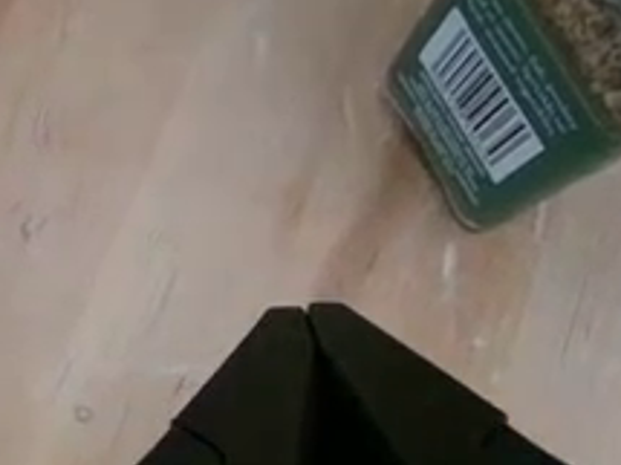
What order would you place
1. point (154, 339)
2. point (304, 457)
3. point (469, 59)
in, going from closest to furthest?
point (304, 457) → point (469, 59) → point (154, 339)

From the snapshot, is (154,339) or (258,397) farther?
(154,339)

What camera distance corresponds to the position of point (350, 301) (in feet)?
0.67

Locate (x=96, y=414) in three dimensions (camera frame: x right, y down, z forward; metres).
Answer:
(-0.044, 0.037, 0.189)

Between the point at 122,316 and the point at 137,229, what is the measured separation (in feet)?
0.06

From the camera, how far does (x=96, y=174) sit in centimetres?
20.0

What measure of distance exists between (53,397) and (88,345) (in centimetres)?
1.3

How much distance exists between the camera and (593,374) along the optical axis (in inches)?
8.20

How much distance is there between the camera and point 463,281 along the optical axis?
20.8cm

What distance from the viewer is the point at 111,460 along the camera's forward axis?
188mm

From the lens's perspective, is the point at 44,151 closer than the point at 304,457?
No

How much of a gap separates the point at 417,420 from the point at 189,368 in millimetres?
121

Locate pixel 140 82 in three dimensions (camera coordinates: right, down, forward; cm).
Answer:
(-3.9, -3.4, 20.6)

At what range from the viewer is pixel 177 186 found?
202mm

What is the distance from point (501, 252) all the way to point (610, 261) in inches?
0.97

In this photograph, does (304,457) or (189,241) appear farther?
(189,241)

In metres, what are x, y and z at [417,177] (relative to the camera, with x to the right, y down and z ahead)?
(0.023, -0.012, 0.212)

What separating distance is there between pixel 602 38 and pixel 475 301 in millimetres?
84

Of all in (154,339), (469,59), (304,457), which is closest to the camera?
(304,457)

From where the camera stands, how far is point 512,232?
21.2 cm

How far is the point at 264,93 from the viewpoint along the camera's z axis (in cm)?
21.0

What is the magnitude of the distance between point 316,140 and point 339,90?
0.043 feet

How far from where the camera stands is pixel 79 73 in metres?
0.20
